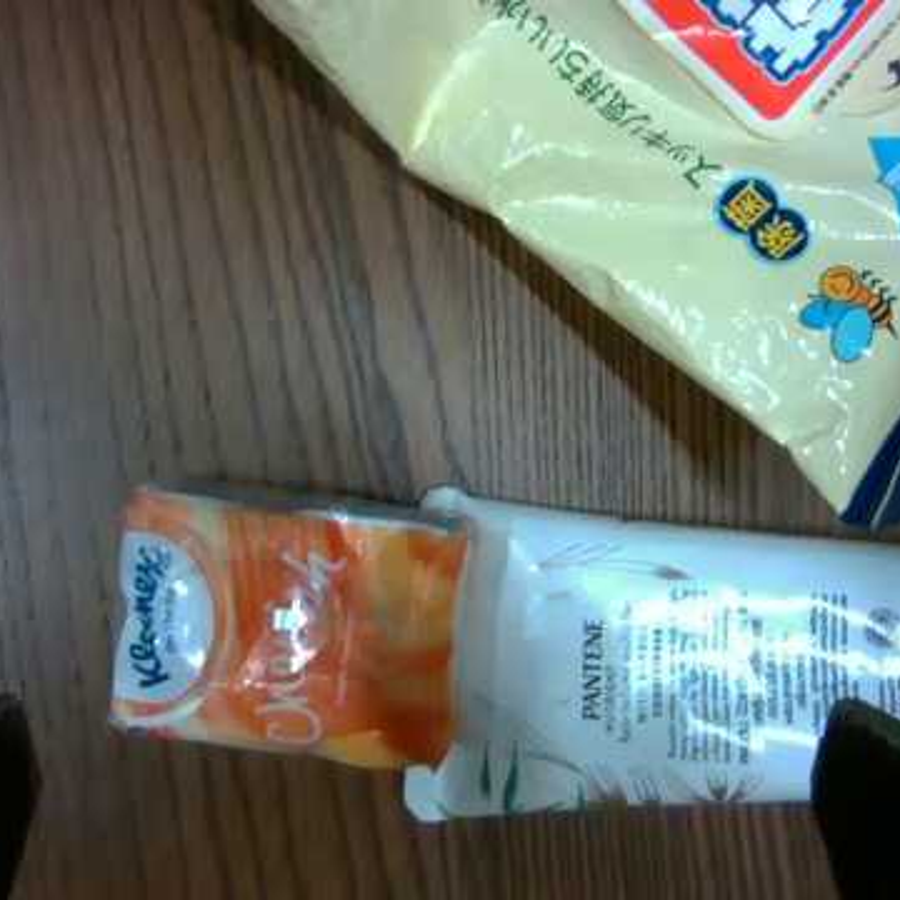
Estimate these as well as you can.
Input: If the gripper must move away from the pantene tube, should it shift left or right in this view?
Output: left
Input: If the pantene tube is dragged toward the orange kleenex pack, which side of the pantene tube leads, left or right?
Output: left
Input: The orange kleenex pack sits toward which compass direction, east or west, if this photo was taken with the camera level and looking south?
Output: east
